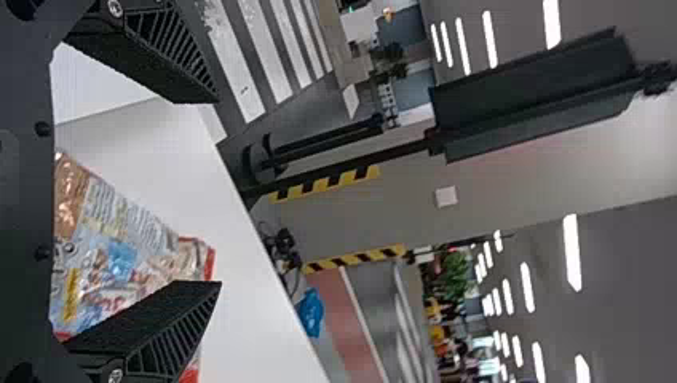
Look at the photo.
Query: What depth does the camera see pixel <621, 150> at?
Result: roughly 201.6cm
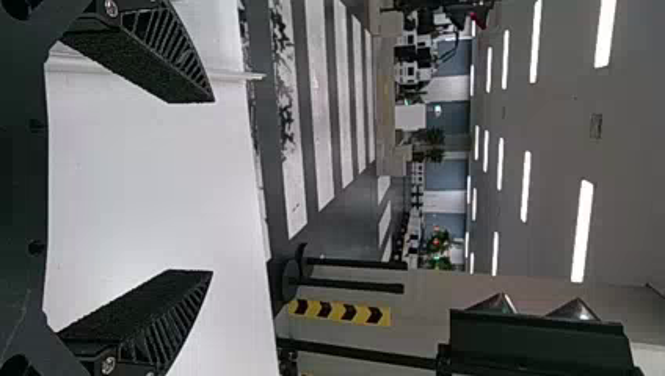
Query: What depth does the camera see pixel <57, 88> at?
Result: roughly 31.3cm
